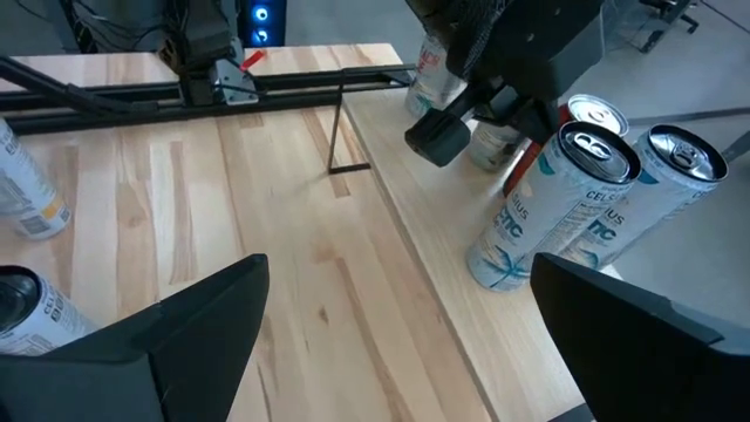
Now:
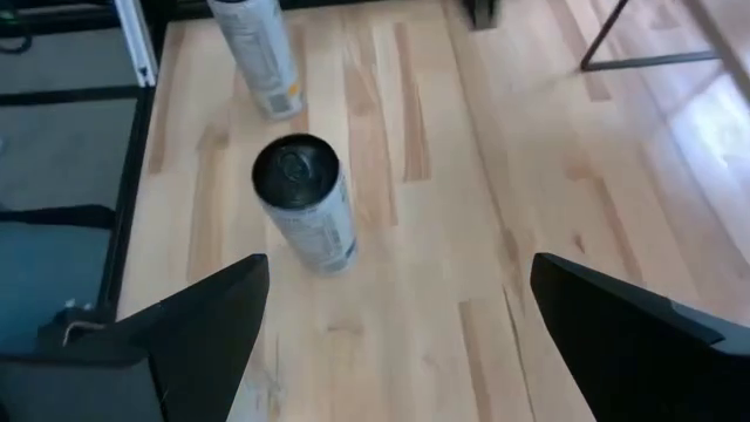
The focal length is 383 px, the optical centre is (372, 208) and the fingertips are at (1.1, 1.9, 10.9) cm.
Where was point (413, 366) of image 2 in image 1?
out of view
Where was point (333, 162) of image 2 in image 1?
[37, 289]
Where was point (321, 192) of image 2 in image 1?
[19, 318]
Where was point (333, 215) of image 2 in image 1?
[41, 334]
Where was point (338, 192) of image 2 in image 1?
[41, 314]
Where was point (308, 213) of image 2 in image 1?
[3, 339]
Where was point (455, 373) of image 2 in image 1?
out of view
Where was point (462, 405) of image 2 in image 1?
out of view
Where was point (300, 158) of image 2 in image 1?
[11, 288]
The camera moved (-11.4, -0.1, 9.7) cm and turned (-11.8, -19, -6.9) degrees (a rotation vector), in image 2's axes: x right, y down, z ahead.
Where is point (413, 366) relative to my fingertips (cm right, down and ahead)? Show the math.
Match in image 1: out of view, so can't triangulate
Depth by eye: about 32.9 cm
Right of the camera = (x - centre x) * depth / focal length = (413 - 372) * 32.9 / 383 = 3.5 cm
Down from the camera = (y - centre y) * depth / focal length = (366 - 208) * 32.9 / 383 = 13.6 cm
Offset = (right, down, depth) - fingertips = (3.5, 13.6, 32.9) - (1.1, 1.9, 10.9) = (2.4, 11.7, 22.0) cm
Would closing now pinch that exact spot? no
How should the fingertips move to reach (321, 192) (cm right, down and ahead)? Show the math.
Match in image 1: (19, 318)
Lens distortion: small
Corrected for the turn = (19, 318) rotated by (11.8, 19, 6.9) degrees = (205, 196)
Parallax in x = 205 - 321 = -116 px
Pixels from centre = 205 - 372 = -167 px
Depth = (focal length * move right - pixels from centre * move ahead) / parallax = (383 * (-11.4) - (-167) * 9.7) / (-116) = (-4366.2 - (-1619.9)) / (-116) = -2746.3 / (-116) = 23.7 cm
Right of the camera = (x - centre x) * depth / focal length = (321 - 372) * 23.7 / 383 = -3.2 cm
Down from the camera = (y - centre y) * depth / focal length = (192 - 208) * 23.7 / 383 = -1.0 cm
Offset = (right, down, depth) - fingertips = (-3.2, -1.0, 23.7) - (1.1, 1.9, 10.9) = (-4.3, -2.9, 12.8) cm
Would closing now pinch that exact spot? no
